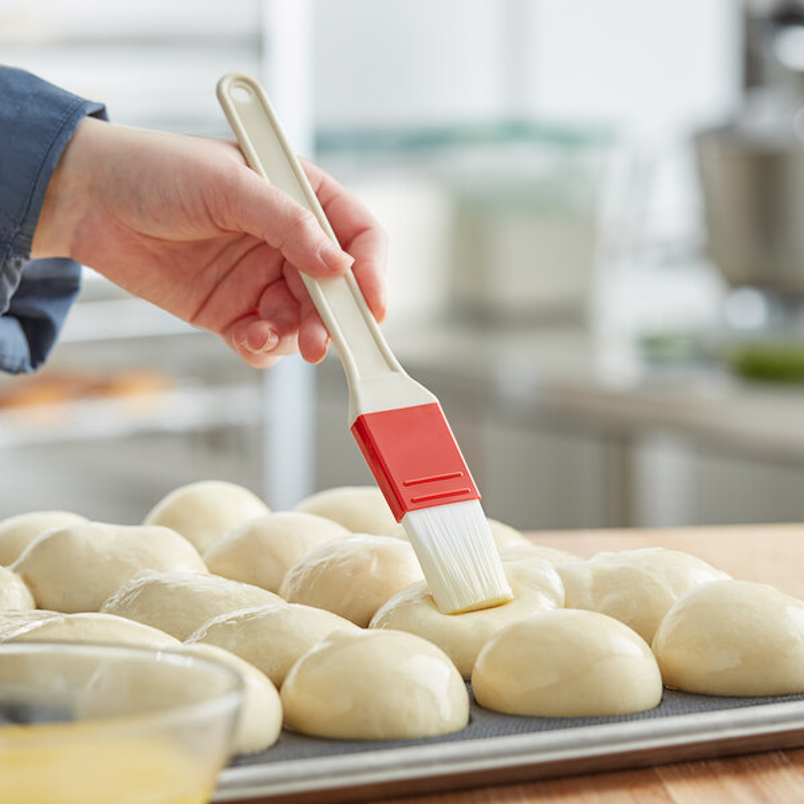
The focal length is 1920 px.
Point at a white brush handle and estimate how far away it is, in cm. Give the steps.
Pixel: (330, 291)
Opposite edges: (231, 74), (391, 406)
Size in the image = sqrt((391 - 231)^2 + (406 - 74)^2) = 369 px
Actual size: about 14.5 cm
Distance from the camera = focal length * actual size / size in the image = 1920 * 14.5 / 369 = 75.4 cm
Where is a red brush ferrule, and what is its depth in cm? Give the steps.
Pixel: (414, 457)
Opposite edges: (366, 413), (461, 501)
Size in the image = sqrt((461 - 366)^2 + (501 - 413)^2) = 129 px
Actual size: about 4.8 cm
Distance from the camera = focal length * actual size / size in the image = 1920 * 4.8 / 129 = 71.4 cm
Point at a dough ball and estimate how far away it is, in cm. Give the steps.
Pixel: (98, 562)
Opposite edges: (20, 575), (192, 546)
Size in the image = sqrt((192 - 20)^2 + (575 - 546)^2) = 174 px
Actual size: about 6.8 cm
Distance from the camera = focal length * actual size / size in the image = 1920 * 6.8 / 174 = 75.0 cm
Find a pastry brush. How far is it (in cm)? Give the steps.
Pixel: (386, 395)
Opposite edges: (233, 74), (483, 605)
Size in the image = sqrt((483 - 233)^2 + (605 - 74)^2) = 587 px
Actual size: about 21.6 cm
Distance from the camera = focal length * actual size / size in the image = 1920 * 21.6 / 587 = 70.7 cm
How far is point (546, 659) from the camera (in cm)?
63.9
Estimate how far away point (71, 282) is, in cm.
93.0
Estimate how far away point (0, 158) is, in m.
0.791
